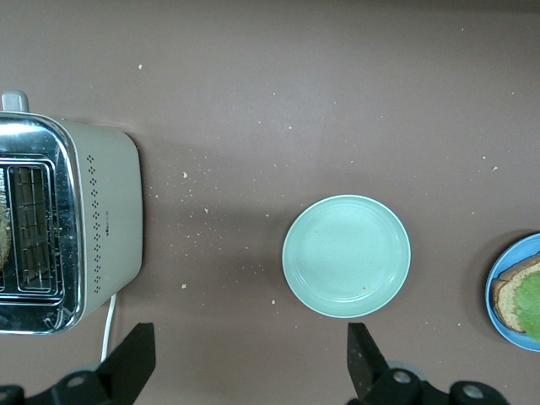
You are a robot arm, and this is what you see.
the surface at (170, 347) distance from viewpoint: 0.560m
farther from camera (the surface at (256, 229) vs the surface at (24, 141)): the surface at (256, 229)
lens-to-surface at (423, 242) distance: 0.521m
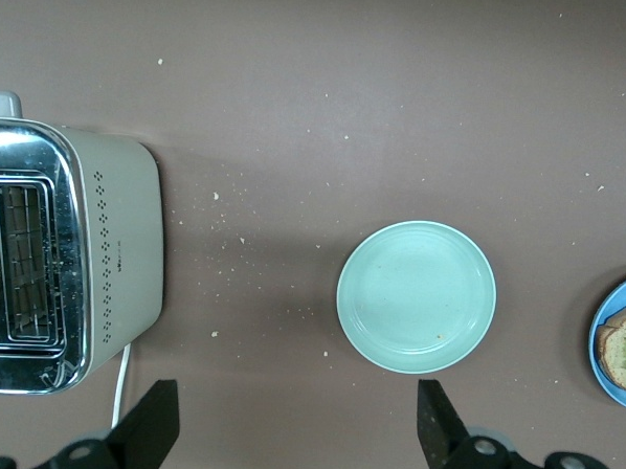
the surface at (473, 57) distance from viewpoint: 0.477m
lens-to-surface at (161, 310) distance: 0.546m
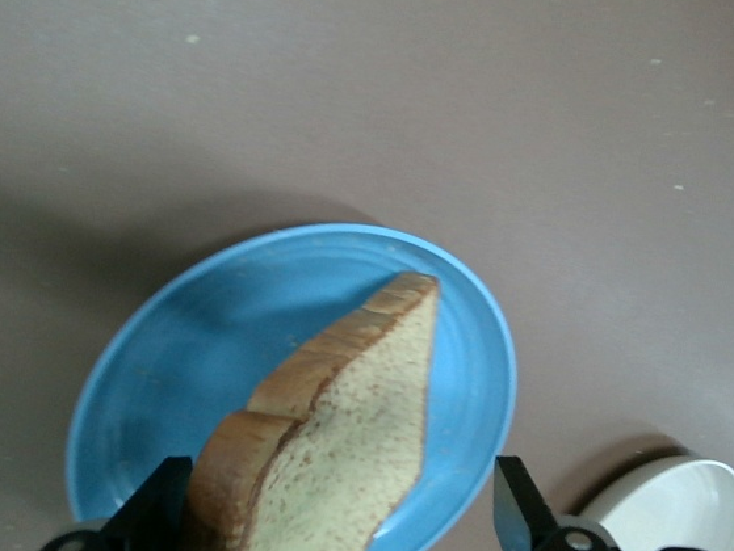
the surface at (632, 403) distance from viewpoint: 0.345m
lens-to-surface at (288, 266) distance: 0.211m
